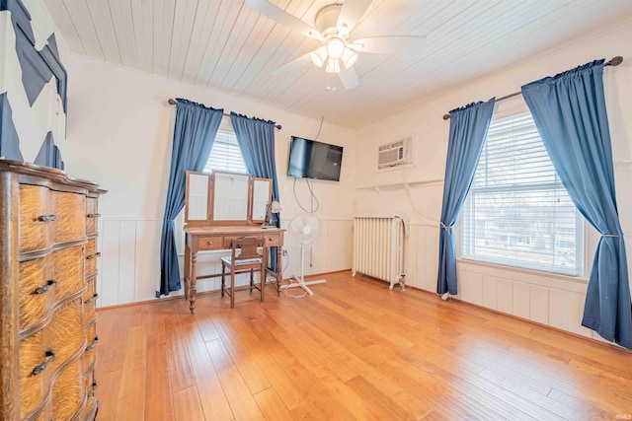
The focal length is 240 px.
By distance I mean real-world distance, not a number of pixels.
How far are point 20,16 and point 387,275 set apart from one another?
3.91 m

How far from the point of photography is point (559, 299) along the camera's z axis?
6.86 feet

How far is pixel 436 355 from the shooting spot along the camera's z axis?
1.72 metres

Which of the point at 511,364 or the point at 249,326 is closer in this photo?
the point at 511,364

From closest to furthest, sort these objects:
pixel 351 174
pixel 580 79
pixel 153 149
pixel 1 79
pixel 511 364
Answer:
pixel 1 79 < pixel 511 364 < pixel 580 79 < pixel 153 149 < pixel 351 174

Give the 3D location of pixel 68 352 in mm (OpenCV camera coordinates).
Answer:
(-912, 524, 896)

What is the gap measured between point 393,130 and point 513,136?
1473mm

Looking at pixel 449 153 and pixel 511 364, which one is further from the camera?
pixel 449 153

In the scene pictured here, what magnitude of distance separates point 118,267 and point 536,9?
13.5 ft

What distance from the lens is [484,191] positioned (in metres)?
2.62

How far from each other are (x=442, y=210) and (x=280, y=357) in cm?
232

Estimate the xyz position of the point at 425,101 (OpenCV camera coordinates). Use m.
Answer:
(1.39, -1.40, 3.11)

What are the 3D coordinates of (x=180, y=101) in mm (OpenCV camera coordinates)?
(-1488, -1202, 2664)

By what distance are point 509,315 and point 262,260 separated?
253cm

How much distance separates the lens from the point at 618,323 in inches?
69.7

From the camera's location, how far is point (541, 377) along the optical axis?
4.96ft

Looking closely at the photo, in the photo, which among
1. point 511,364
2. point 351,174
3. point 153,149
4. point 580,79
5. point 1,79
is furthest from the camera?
point 351,174

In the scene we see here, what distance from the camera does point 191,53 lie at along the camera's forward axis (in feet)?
7.38

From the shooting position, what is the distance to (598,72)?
1.87 metres

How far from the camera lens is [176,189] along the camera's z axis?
8.70 ft

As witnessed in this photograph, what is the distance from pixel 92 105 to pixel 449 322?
3.97 meters

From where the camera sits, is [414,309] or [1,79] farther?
[414,309]

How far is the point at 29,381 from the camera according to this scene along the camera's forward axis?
685 mm
